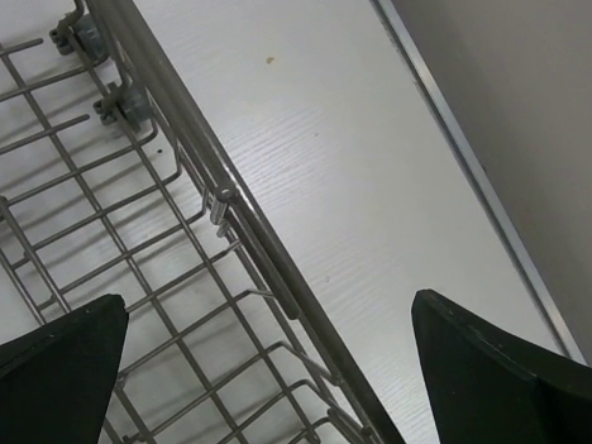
depth to point (84, 329): 11.7 cm
depth to point (559, 329): 41.8 cm
depth to point (55, 324): 11.3 cm
depth to point (476, 425): 9.9 cm
depth to point (576, 219): 39.1 cm
depth to point (248, 356): 34.5 cm
point (440, 351) z-depth: 12.2 cm
point (476, 425) to point (55, 324) dist: 9.5 cm
